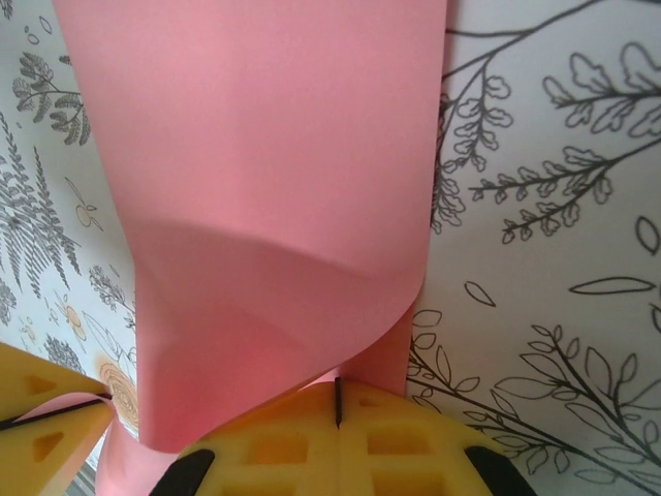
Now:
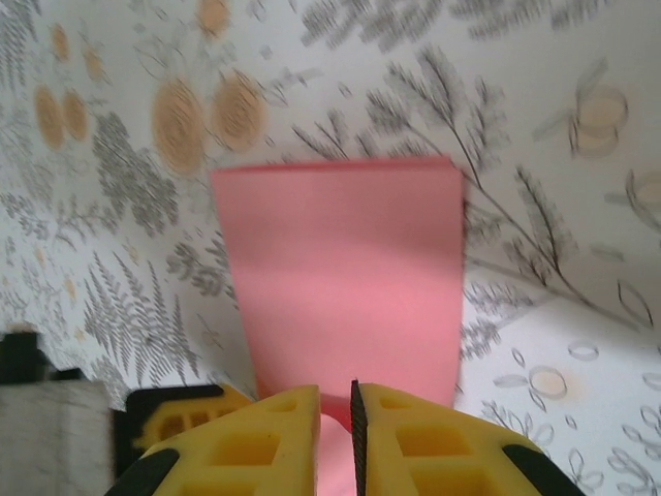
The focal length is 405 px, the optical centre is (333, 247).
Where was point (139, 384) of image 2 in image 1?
[19, 286]
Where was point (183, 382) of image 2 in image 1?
[65, 284]
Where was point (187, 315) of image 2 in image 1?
[53, 180]
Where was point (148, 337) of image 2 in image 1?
[14, 217]
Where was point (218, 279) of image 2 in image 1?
[84, 113]
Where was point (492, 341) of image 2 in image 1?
[592, 201]
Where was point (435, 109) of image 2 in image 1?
out of view
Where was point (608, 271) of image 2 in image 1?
out of view
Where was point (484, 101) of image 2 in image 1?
out of view
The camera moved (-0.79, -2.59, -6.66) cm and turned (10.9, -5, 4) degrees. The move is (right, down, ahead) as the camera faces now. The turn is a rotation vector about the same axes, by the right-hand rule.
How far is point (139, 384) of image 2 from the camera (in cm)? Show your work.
Match in image 1: (19, 286)
Lens distortion: small
Without the rotation = (19, 286) rotated by (-10.9, 5, -4) degrees = (67, 382)
Parallax in x = 67 - 139 = -72 px
Pixels from centre = 67 - 333 = -266 px
Depth = (focal length * move right - pixels from centre * move ahead) / parallax = (405 * (-0.79) - (-266) * (-6.66)) / (-72) = (-319.95 - 1771.56) / (-72) = -2091.51 / (-72) = 29.0 cm
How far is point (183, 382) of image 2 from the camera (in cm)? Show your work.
Match in image 1: (65, 284)
Lens distortion: small
Without the rotation = (65, 284) rotated by (-10.9, 5, -4) degrees = (110, 377)
Parallax in x = 110 - 183 = -73 px
Pixels from centre = 110 - 333 = -223 px
Depth = (focal length * move right - pixels from centre * move ahead) / parallax = (405 * (-0.79) - (-223) * (-6.66)) / (-73) = (-319.95 - 1485.18) / (-73) = -1805.13 / (-73) = 24.7 cm
